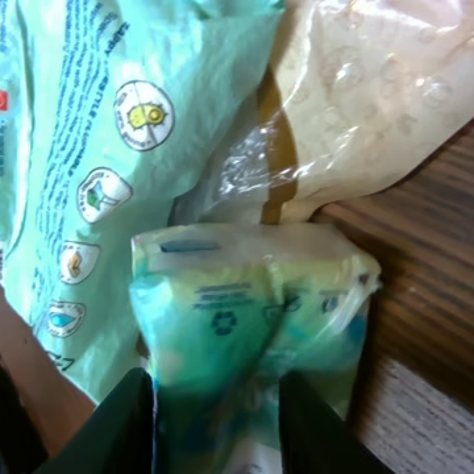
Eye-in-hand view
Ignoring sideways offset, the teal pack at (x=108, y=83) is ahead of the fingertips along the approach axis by 0.015m.
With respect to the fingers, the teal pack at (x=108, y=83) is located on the left.
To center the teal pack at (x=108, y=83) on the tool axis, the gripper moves 0.023m left and 0.064m up.
